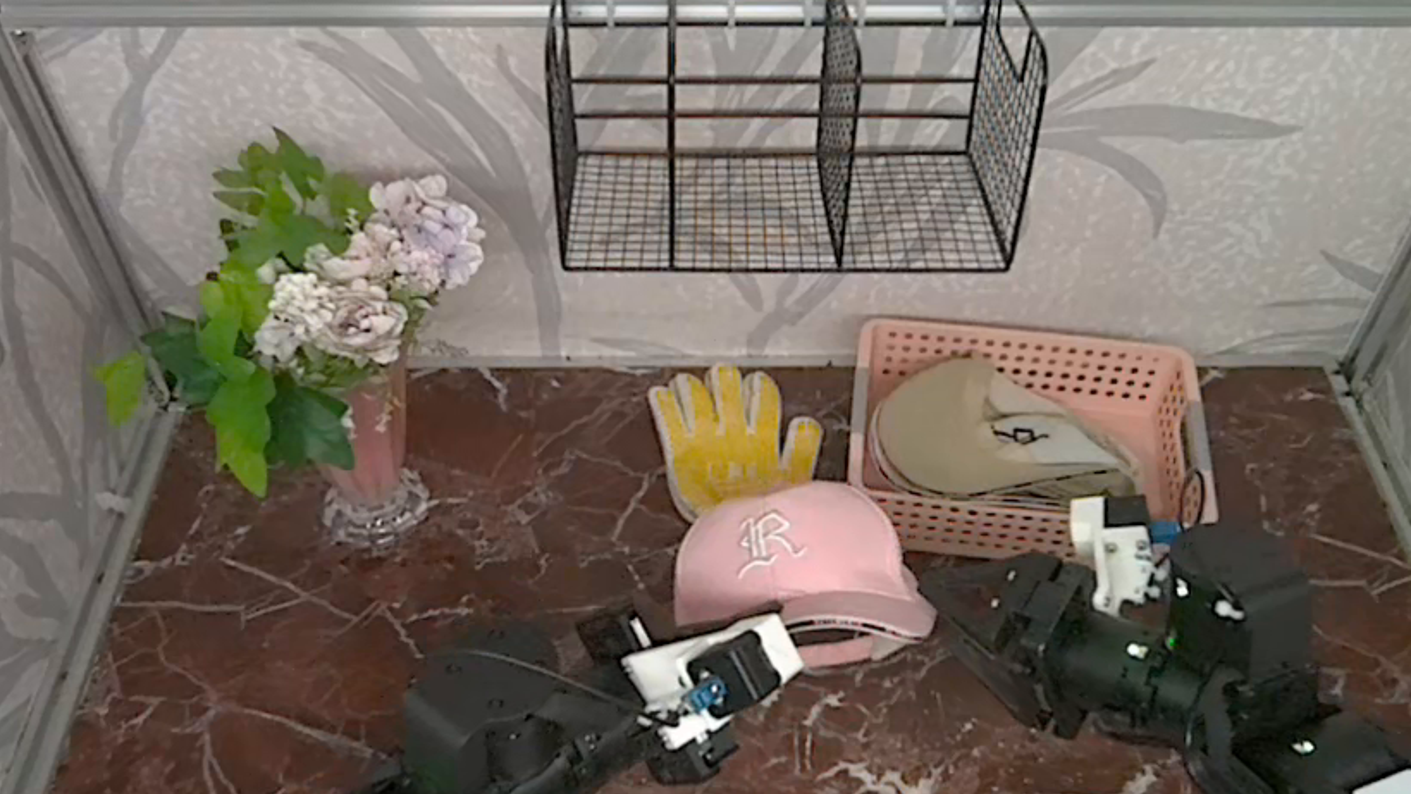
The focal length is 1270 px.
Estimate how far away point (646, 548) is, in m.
1.10
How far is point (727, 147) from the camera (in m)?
1.09
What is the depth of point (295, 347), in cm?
87.3
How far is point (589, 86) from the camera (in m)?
1.05
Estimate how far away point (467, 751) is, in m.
0.56
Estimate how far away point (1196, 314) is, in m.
1.24
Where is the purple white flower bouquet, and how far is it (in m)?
(322, 283), 0.852 m
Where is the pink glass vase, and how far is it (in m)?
(377, 503), 1.086 m
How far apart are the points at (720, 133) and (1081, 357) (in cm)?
38.7
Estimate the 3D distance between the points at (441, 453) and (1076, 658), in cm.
65.4
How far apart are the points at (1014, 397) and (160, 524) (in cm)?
77.9
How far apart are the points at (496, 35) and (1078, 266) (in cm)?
57.5
